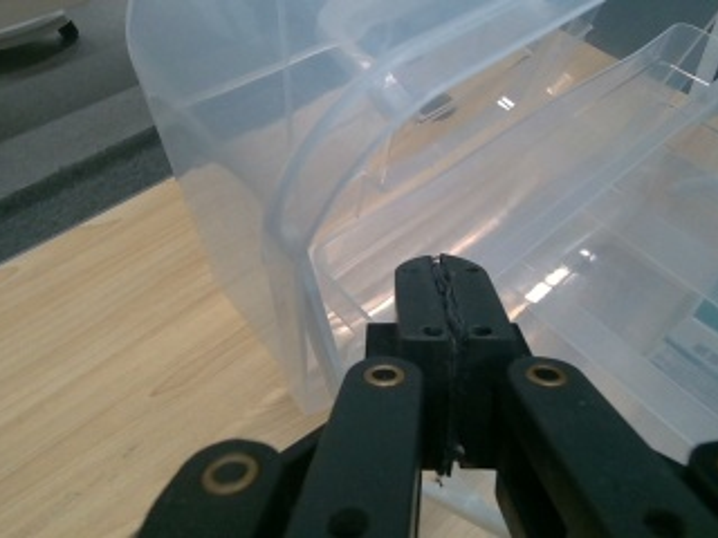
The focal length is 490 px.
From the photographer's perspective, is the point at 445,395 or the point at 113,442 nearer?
the point at 445,395

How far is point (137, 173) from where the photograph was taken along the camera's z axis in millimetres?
1329

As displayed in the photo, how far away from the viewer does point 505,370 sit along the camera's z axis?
0.074m

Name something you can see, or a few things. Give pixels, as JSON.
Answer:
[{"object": "raised lid", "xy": [245, 167]}]

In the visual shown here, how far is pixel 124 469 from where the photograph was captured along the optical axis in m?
0.326

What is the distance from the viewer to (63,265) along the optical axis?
0.421m

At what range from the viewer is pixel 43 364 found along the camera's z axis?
1.213ft

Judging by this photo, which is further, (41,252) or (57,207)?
(57,207)

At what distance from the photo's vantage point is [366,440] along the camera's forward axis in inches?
2.37

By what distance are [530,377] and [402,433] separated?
0.023 metres

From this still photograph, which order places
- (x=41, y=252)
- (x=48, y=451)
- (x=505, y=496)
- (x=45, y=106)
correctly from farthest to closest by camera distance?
(x=45, y=106)
(x=41, y=252)
(x=48, y=451)
(x=505, y=496)

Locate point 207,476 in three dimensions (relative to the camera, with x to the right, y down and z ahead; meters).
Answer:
(-0.018, 0.024, 0.058)

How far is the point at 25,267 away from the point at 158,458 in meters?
0.213

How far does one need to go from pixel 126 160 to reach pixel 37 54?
0.560 metres

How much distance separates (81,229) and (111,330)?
11.5 centimetres

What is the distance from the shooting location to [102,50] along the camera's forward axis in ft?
5.169

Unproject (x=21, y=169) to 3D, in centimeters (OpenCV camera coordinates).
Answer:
(-89.0, -26.4, 133.0)

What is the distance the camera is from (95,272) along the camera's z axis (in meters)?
0.417
